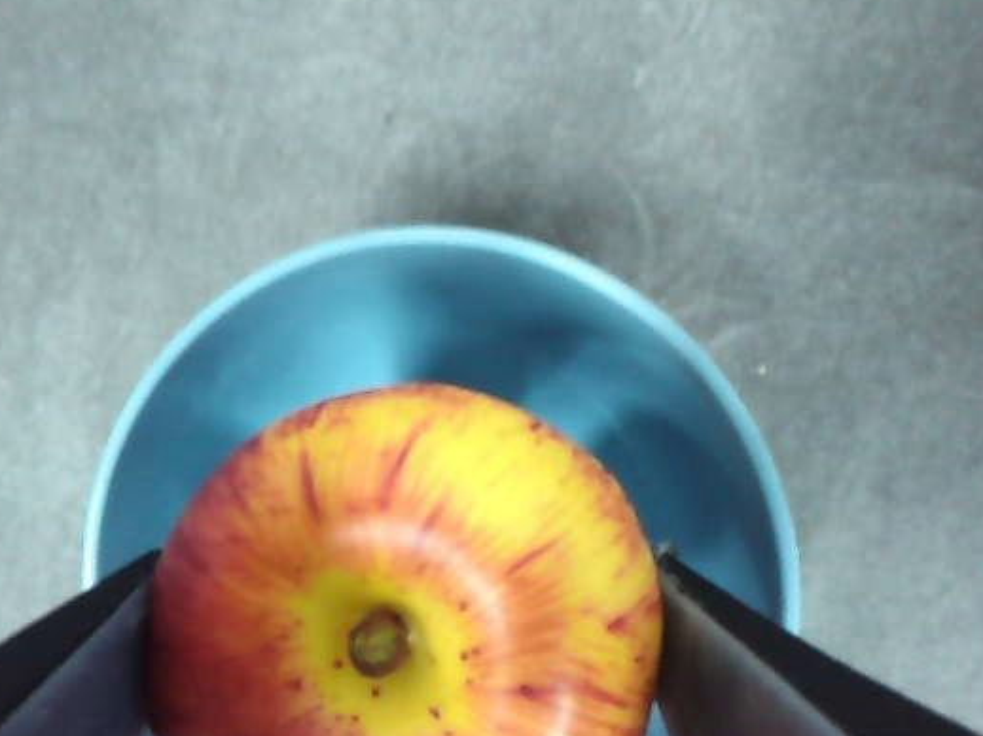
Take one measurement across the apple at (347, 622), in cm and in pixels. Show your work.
Actual size ≈ 6.5 cm
Edge pixels: (152, 622), (660, 622)
Size in the image = 660 - 152 = 508 px
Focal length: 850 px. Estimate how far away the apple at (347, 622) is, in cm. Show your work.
Distance from the camera = focal length * actual size / size in the image = 850 * 6.5 / 508 = 10.9 cm
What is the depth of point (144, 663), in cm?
11.3
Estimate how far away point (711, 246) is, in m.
0.188
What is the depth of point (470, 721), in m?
0.097
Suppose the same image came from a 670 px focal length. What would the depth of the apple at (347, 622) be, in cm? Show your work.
Distance from the camera = focal length * actual size / size in the image = 670 * 6.5 / 508 = 8.6 cm
